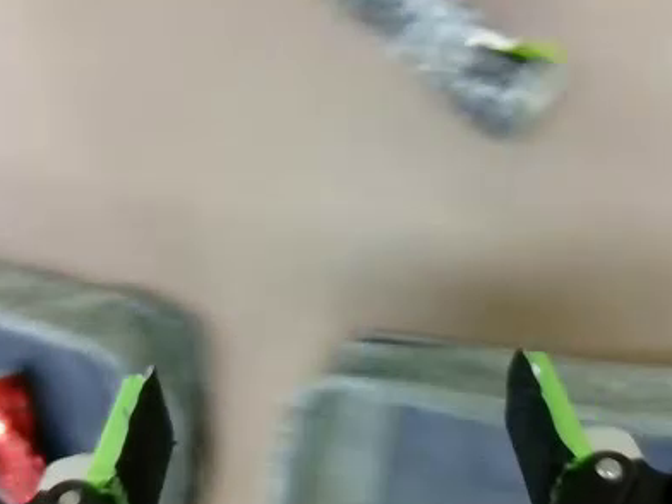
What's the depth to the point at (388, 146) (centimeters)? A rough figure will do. Roughly 32 cm from the viewpoint.
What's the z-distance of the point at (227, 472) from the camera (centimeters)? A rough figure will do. The depth is 37 cm.
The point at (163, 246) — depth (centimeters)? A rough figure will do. Roughly 37 cm.
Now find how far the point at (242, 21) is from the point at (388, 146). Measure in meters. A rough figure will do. I'd say 0.11 m.
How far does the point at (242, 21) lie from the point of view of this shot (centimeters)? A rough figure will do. Approximately 34 cm.
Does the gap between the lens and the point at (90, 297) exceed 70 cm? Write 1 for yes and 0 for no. 0
